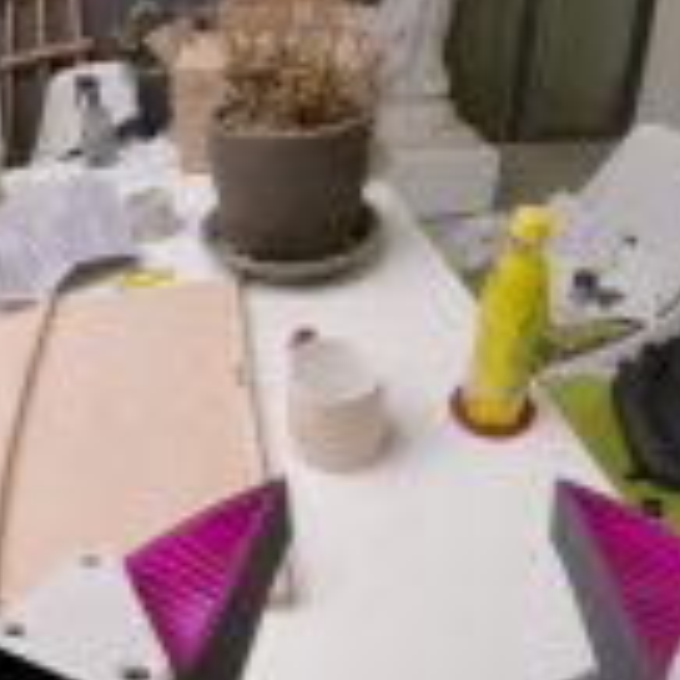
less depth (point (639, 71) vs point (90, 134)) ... point (90, 134)
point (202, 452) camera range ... 51.4 centimetres
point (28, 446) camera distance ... 50.5 centimetres
